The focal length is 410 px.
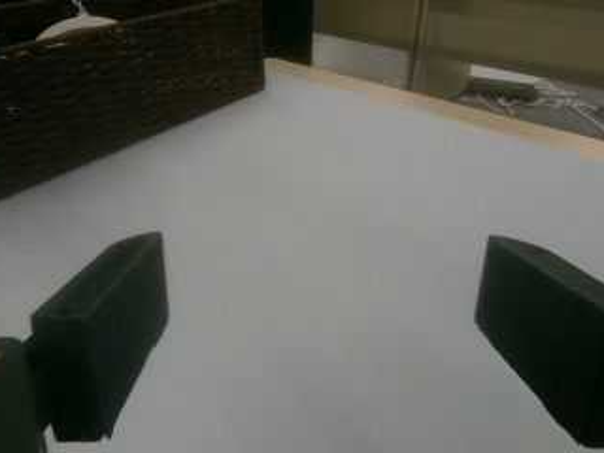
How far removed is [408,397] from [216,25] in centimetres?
44.2

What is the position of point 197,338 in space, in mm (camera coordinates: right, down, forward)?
(-63, 68, 244)

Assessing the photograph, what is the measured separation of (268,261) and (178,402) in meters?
0.115

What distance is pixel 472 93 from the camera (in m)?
2.280

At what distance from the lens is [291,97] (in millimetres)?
547

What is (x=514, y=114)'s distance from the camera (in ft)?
6.769

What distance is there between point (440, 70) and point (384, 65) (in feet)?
2.014

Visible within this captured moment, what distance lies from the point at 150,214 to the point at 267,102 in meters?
0.255

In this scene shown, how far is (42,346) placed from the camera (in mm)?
63

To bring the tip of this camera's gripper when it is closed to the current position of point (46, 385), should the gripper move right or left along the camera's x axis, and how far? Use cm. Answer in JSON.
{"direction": "left", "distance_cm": 4.4}

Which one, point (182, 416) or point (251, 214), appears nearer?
point (182, 416)

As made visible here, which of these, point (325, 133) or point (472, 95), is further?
point (472, 95)

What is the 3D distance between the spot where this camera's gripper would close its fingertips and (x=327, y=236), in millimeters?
204

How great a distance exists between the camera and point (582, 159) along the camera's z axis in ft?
1.324

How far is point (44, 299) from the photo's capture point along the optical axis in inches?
10.71

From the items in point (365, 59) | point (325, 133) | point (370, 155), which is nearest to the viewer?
point (370, 155)

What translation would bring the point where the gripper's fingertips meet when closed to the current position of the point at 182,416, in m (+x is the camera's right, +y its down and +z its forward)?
(-0.066, 0.091, 0.095)

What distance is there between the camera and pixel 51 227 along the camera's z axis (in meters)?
0.335

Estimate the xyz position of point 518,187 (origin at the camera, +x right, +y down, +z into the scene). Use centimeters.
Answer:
(18.9, -3.4, 36.6)

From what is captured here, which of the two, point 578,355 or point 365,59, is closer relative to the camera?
point 578,355

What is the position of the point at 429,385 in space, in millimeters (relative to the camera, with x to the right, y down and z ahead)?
(67, 84, 219)

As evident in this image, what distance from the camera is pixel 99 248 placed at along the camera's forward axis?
12.27 inches

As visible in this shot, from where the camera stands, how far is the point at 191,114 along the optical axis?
0.492 m

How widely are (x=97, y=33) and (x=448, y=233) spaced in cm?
36.3

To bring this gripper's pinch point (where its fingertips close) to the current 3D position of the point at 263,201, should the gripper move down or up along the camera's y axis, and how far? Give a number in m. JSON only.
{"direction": "up", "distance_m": 0.029}

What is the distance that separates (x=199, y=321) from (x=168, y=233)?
0.323 ft

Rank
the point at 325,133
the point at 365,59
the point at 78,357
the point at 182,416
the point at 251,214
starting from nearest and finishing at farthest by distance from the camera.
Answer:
the point at 78,357 → the point at 182,416 → the point at 251,214 → the point at 325,133 → the point at 365,59
